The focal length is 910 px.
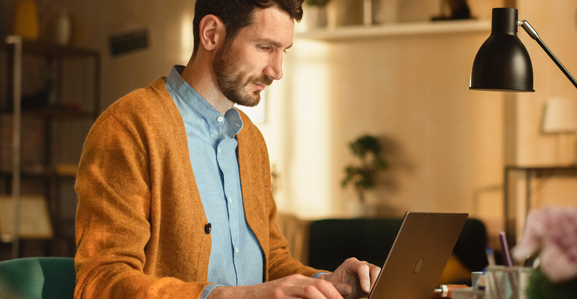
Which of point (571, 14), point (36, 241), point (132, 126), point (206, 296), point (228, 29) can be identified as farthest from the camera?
point (36, 241)

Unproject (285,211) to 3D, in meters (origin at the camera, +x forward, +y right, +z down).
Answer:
(7.01, -0.02, 0.48)

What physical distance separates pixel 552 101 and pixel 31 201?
157 inches

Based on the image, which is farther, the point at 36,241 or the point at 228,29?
the point at 36,241

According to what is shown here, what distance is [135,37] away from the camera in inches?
298

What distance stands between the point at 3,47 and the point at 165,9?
131 centimetres

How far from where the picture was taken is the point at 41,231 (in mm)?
7065

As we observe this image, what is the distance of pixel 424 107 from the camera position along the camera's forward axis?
21.5ft

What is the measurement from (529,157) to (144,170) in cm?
454

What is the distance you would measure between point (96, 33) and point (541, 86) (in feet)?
12.4

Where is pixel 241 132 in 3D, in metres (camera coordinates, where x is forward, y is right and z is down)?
(2.45, -0.13, -0.05)

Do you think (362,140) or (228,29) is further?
(362,140)

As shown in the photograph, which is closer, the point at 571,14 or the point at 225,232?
the point at 225,232

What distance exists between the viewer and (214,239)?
2.19 meters

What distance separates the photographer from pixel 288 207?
6994 millimetres

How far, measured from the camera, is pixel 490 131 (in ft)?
20.9

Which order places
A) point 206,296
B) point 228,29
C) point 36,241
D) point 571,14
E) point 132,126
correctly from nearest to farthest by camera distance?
1. point 206,296
2. point 132,126
3. point 228,29
4. point 571,14
5. point 36,241

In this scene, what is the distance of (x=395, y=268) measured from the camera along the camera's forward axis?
5.61 feet

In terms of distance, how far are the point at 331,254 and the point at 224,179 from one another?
2.51 metres

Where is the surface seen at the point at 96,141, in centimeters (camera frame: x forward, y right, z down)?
(198, -42, -2)

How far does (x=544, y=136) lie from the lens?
607 cm

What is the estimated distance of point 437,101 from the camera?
650 centimetres

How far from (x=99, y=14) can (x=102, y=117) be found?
5.89 meters
